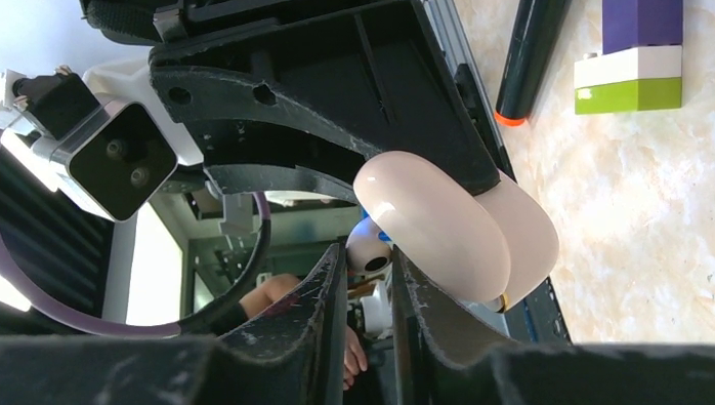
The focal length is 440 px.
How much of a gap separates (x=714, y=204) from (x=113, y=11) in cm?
34.1

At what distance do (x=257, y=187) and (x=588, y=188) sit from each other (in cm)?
28.9

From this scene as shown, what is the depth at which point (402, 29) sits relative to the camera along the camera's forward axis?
0.521 feet

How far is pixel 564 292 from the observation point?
1.355 ft

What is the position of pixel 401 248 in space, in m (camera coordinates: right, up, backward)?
(0.012, -0.013, -0.123)

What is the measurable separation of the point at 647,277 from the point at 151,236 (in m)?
4.70

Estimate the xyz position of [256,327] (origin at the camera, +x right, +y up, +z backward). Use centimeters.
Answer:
(-1.8, -2.2, -8.0)

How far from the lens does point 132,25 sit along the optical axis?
0.726 ft

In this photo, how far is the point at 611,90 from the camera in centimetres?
27.9

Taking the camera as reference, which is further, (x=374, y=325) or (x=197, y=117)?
(x=374, y=325)

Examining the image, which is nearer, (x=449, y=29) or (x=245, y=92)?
(x=245, y=92)

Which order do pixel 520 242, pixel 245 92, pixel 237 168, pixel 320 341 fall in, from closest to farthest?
pixel 320 341, pixel 520 242, pixel 245 92, pixel 237 168

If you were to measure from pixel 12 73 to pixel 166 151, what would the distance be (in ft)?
0.20

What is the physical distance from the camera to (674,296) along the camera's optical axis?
28.3 centimetres

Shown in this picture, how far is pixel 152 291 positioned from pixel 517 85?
449.6cm

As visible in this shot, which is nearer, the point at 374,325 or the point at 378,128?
the point at 378,128

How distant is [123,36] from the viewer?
234 mm

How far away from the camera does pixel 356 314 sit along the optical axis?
1204 mm

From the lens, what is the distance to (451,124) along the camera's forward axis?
0.457ft

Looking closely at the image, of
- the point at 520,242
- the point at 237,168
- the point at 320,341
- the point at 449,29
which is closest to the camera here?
the point at 320,341

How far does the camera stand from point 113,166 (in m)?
0.19

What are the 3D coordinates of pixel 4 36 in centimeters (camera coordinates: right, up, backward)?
(-52.7, 24.9, -68.3)
